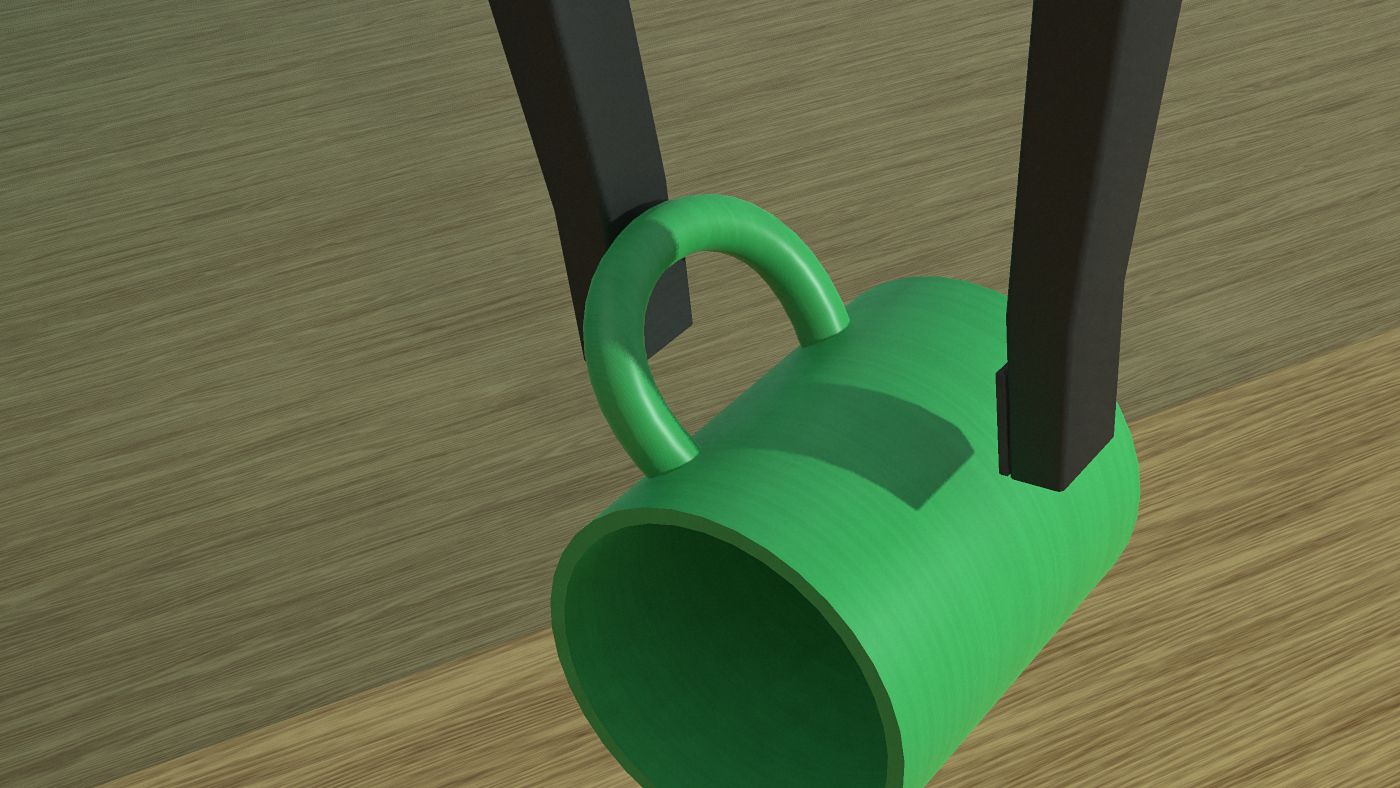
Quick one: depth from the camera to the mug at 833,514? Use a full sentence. From where the picture was taken, the mug at 833,514 is about 35.5 cm away.
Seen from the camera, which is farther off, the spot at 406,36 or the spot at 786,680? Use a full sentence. Between the spot at 406,36 and the spot at 786,680, the one lying at greater depth is the spot at 406,36.
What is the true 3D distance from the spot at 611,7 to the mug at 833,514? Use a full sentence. The estimated distance from the mug at 833,514 to the spot at 611,7 is 9.2 cm.
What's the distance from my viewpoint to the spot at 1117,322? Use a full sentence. From the look of it, the spot at 1117,322 is 34.9 cm from the camera.
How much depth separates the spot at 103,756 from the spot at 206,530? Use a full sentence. The spot at 206,530 sits deeper in the scene than the spot at 103,756, by 32.0 cm.
